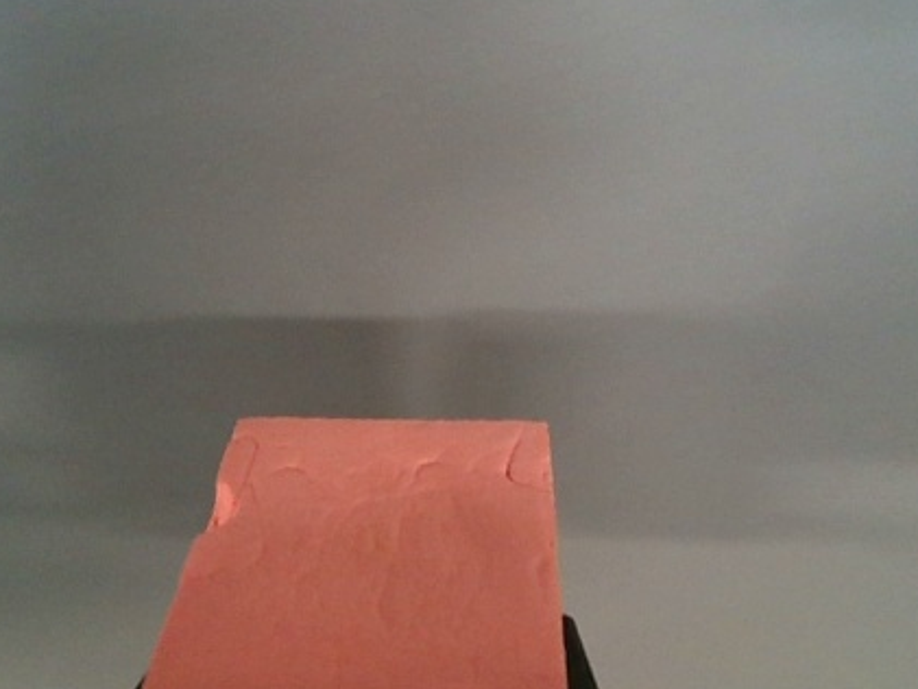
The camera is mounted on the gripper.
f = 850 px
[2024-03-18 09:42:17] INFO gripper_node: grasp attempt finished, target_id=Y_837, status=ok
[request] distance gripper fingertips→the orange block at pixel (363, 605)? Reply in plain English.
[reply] Something like 0.039m.
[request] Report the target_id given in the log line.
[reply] Y_837
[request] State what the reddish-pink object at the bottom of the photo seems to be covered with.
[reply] It seems to be covered with a wrinkled, paper-like or foam-like layer.
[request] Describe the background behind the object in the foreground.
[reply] A plain grey surface with soft shadows
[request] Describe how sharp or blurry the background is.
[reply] Blurry and slightly grainy
